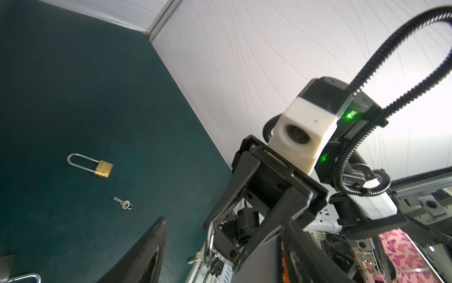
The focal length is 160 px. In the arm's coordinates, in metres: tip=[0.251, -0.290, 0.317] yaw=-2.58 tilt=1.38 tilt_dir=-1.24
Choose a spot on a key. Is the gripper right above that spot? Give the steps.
Key: at (126, 205)
Spot straight below the gripper: (59, 281)
Offset right in the picture ≈ 0.046 m
Offset up in the picture ≈ 0.119 m
Picture right, in the arm's axes = (cos(yaw), sin(yaw)) = (cos(-2.58), sin(-2.58)) = (-0.846, -0.533)
Picture up, in the arm's axes = (-sin(yaw), cos(yaw)) = (0.533, -0.846)
Move = offset right · picture right + offset up · picture up = 0.046 · (-0.846, -0.533) + 0.119 · (0.533, -0.846) = (0.025, -0.125) m
New position = tip + move = (0.251, -0.290) + (0.025, -0.125) = (0.276, -0.415) m
Length of the move = √(0.025² + (-0.125)²) = 0.127 m
Lined up (within 0.02 m)? 0.127 ≥ 0.02, so no
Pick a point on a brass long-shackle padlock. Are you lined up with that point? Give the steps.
Brass long-shackle padlock: at (102, 170)
Spot straight below the gripper: (59, 281)
Offset right in the picture ≈ -0.028 m (measured parallel to the ground, though from here the point appears right of the landing spot)
Offset up in the picture ≈ 0.160 m
Picture right, in the arm's axes = (cos(yaw), sin(yaw)) = (cos(-2.58), sin(-2.58)) = (-0.846, -0.533)
Picture up, in the arm's axes = (-sin(yaw), cos(yaw)) = (0.533, -0.846)
Move = offset right · picture right + offset up · picture up = -0.028 · (-0.846, -0.533) + 0.160 · (0.533, -0.846) = (0.109, -0.120) m
New position = tip + move = (0.251, -0.290) + (0.109, -0.120) = (0.360, -0.410) m
Length of the move = √(0.109² + (-0.120)²) = 0.162 m
Lined up (within 0.02 m)? 0.162 ≥ 0.02, so no
